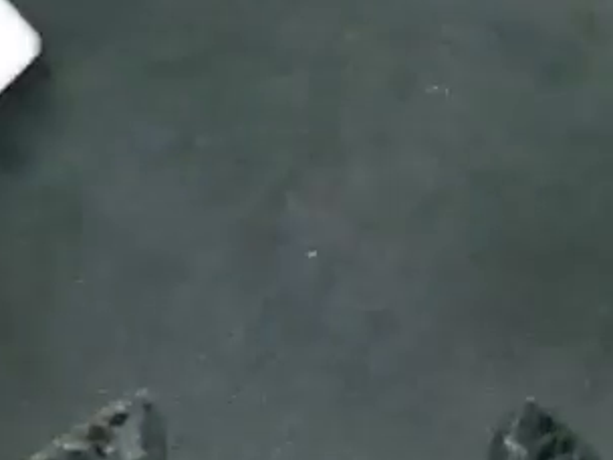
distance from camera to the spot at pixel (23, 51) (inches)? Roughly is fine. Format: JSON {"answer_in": 7}
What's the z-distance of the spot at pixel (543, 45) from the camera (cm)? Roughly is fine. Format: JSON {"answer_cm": 20}
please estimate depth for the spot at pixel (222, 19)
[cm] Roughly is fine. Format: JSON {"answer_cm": 20}
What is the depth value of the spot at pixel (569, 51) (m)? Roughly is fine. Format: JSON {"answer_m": 0.20}
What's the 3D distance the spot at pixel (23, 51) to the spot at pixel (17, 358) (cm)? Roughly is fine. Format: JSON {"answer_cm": 7}
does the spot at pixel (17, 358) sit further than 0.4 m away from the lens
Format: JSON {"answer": false}
